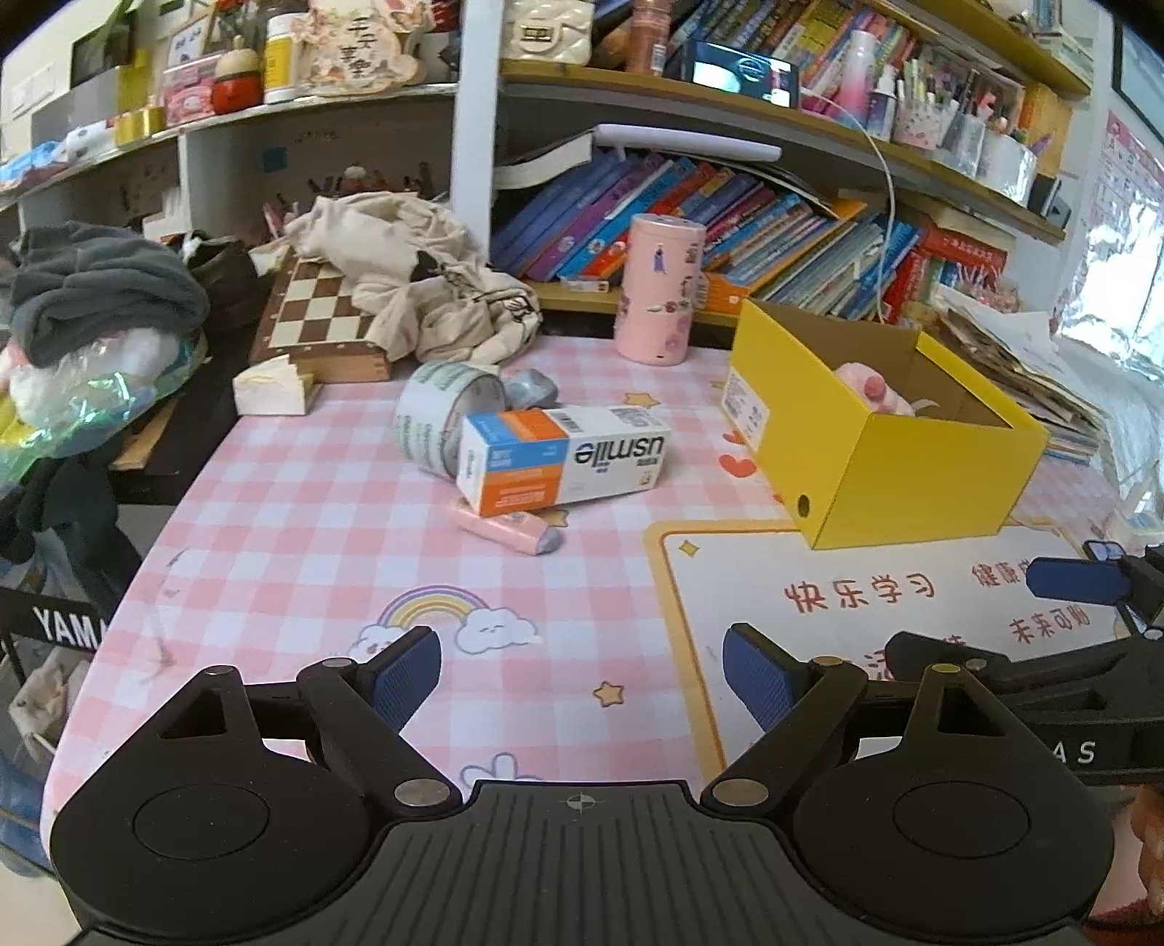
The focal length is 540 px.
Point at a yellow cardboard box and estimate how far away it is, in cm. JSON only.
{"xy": [910, 466], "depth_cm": 34.2}
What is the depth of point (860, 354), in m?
0.517
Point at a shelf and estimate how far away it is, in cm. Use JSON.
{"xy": [764, 226], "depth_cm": 65.5}
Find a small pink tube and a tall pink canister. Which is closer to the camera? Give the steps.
Small pink tube: at (506, 526), depth ≈ 34.6 cm
Tall pink canister: at (659, 288), depth ≈ 54.9 cm
Compare the depths: 34.6 < 54.9
Closer to the camera: small pink tube
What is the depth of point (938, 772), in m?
0.055
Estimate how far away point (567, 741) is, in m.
0.252
